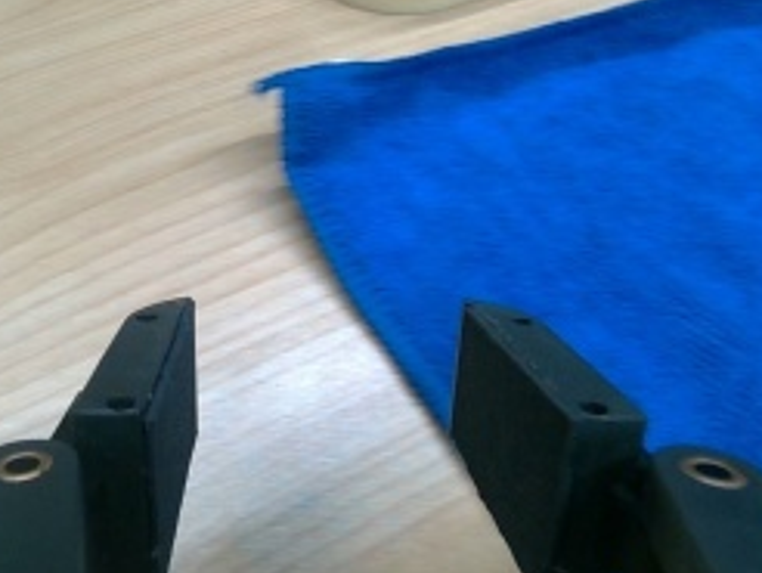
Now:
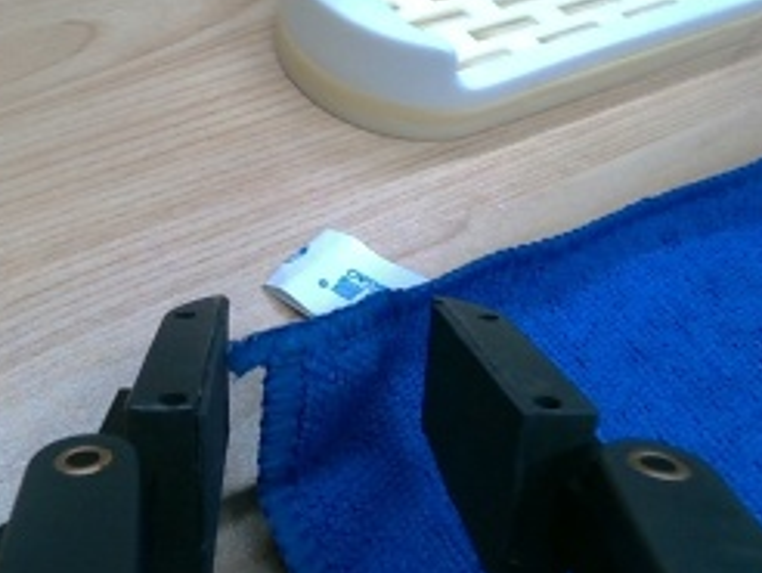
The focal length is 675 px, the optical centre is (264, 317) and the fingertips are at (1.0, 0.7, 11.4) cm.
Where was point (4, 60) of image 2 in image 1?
out of view
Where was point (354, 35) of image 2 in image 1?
out of view
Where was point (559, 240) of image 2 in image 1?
[487, 44]
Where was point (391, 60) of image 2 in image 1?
out of view
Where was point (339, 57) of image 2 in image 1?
out of view
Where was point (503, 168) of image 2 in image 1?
[468, 28]
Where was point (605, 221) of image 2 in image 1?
[527, 35]
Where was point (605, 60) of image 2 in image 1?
out of view
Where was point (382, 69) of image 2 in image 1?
out of view
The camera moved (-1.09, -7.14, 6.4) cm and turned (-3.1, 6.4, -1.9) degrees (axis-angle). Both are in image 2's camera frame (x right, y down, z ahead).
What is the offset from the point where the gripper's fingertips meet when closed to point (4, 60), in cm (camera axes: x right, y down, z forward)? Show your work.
Same point in image 1: out of view, so can't triangulate
Depth by eye ≈ 16.0 cm
Right of the camera = (x - centre x) · depth / focal length = (4 - 264) · 16.0 / 675 = -6.2 cm
Down from the camera = (y - centre y) · depth / focal length = (60 - 317) · 16.0 / 675 = -6.1 cm
From the fingertips = (right, down, depth) - fingertips = (-6.2, -6.1, 16.0) - (1.0, 0.7, 11.4) = (-7.2, -6.8, 4.6) cm
Between the fingers? no
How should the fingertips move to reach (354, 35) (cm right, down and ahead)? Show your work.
Same point in image 1: out of view, so can't triangulate
Depth by eye ≈ 14.6 cm
Right of the camera = (x - centre x) · depth / focal length = (354 - 264) · 14.6 / 675 = 1.9 cm
Down from the camera = (y - centre y) · depth / focal length = (35 - 317) · 14.6 / 675 = -6.1 cm
From the fingertips = (right, down, depth) - fingertips = (1.9, -6.1, 14.6) - (1.0, 0.7, 11.4) = (0.9, -6.8, 3.2) cm
Between the fingers? no
